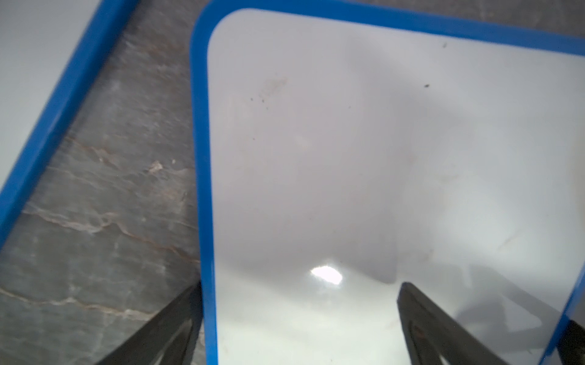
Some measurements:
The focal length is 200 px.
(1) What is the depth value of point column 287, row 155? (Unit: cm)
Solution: 8.4 cm
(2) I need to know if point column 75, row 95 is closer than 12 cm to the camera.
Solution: Yep
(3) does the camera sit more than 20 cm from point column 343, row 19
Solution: Nope
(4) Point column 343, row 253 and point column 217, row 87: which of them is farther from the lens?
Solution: Point column 343, row 253
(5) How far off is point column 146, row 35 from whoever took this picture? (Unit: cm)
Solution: 6.9 cm
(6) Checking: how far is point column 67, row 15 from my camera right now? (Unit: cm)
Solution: 6.4 cm
